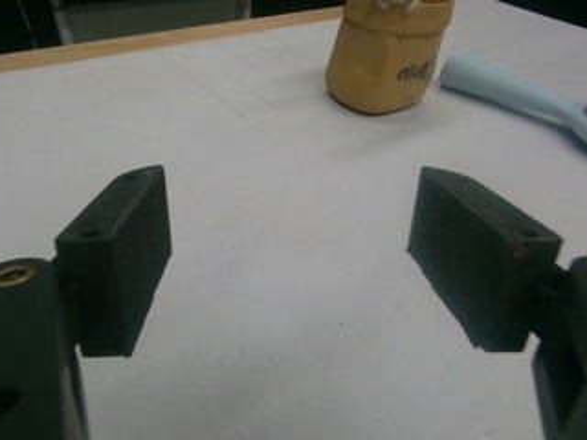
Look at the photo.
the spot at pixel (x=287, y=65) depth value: 36.9 cm
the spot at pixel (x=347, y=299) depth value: 17.5 cm
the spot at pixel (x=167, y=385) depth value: 13.8 cm
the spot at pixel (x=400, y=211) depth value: 22.5 cm
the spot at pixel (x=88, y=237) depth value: 7.4 cm
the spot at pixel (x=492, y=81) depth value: 33.6 cm
